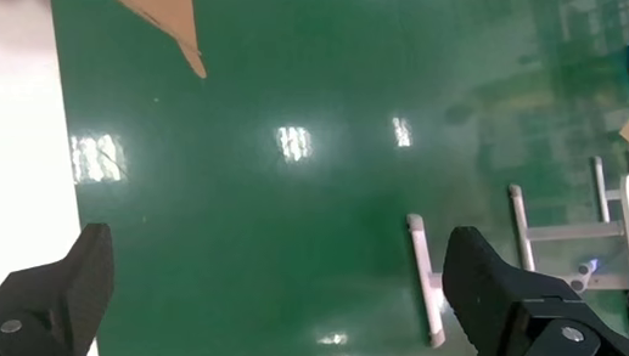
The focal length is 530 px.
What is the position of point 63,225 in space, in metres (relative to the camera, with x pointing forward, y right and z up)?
(0.318, -0.158, -0.030)

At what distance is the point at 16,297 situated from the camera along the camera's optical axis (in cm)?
10.2

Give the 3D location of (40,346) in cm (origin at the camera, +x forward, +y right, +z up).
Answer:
(8.8, -4.9, -3.0)

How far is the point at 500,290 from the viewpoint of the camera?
0.414 ft

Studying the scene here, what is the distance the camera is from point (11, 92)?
0.307 meters

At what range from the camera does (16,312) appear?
0.317 ft

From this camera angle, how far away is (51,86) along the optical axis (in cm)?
32.4

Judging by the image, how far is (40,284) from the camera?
0.107 metres

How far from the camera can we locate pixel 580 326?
0.355 feet

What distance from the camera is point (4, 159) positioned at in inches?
11.80

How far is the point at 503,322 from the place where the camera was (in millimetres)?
125

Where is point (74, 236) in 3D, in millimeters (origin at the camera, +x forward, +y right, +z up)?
(321, -153, -37)
